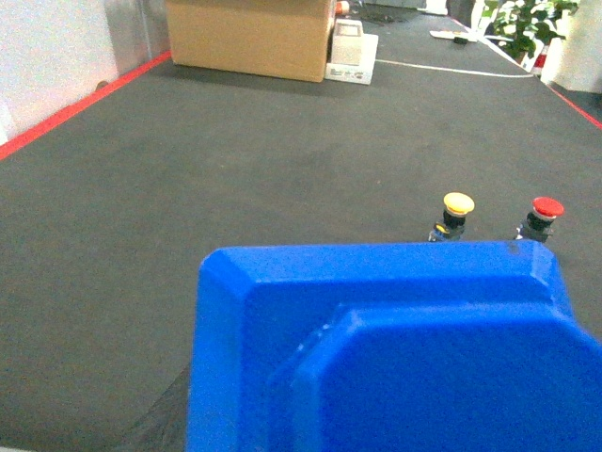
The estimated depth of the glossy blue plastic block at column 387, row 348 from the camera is 52 mm.
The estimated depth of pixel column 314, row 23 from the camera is 1035 mm.
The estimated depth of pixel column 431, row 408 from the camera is 54 mm.
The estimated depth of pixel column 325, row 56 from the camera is 1110 mm.
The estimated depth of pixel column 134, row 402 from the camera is 353 mm.
